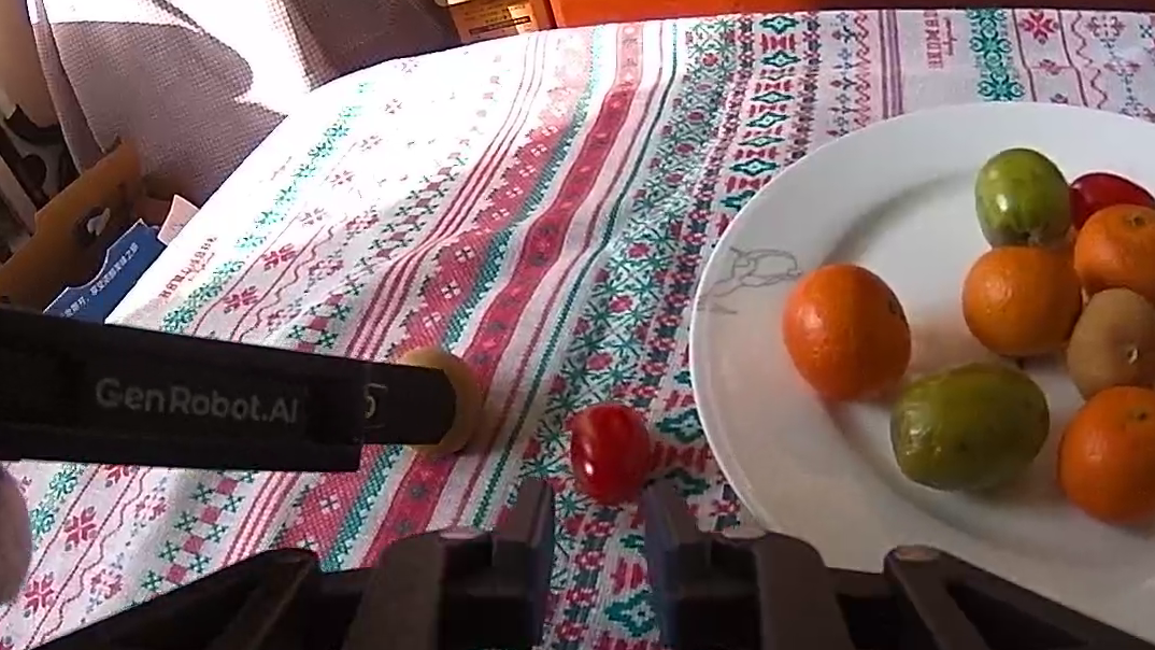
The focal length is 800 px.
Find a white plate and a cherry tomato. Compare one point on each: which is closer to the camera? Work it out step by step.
White plate: at (846, 500), depth: about 16.3 cm
Cherry tomato: at (607, 438), depth: about 19.2 cm
Compare the depths: 16.3 < 19.2
Closer to the camera: white plate
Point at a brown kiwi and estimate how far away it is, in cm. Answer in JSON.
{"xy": [1115, 340], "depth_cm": 15.7}
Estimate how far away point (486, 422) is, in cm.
22.3
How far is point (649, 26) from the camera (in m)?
0.356
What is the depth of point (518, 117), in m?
0.358
